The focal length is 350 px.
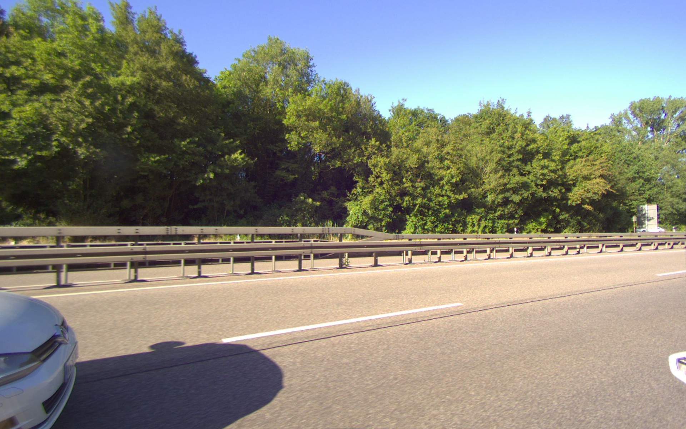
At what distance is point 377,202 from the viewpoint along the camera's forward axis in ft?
104

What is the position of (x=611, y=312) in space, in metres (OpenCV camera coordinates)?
(4.32, 1.50, 5.72)

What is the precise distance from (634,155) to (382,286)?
8433 cm

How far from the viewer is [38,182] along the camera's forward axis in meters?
21.9

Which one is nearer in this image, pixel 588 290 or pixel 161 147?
pixel 588 290

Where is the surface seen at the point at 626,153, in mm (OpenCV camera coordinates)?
(55434, -12057, 69370)

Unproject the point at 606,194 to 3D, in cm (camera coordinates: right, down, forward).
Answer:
(3405, -283, 4586)

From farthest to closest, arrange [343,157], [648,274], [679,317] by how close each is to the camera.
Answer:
1. [343,157]
2. [648,274]
3. [679,317]

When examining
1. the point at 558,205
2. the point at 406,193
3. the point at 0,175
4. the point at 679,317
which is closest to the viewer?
the point at 679,317

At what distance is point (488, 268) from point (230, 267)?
8885mm

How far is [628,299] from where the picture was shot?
6.82 metres

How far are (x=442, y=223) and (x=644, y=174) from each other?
5802cm

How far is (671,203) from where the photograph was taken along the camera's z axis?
219 ft

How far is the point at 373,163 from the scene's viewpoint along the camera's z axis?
3642 centimetres

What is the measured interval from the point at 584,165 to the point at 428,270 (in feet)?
136

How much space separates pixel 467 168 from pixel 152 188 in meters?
32.0

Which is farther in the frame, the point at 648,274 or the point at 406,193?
the point at 406,193

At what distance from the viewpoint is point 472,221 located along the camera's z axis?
3688 cm

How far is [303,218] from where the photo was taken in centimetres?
2788

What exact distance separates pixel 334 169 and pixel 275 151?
19.9 ft

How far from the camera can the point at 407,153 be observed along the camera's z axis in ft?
112

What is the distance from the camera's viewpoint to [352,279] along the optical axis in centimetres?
806

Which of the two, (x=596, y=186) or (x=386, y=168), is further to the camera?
(x=596, y=186)
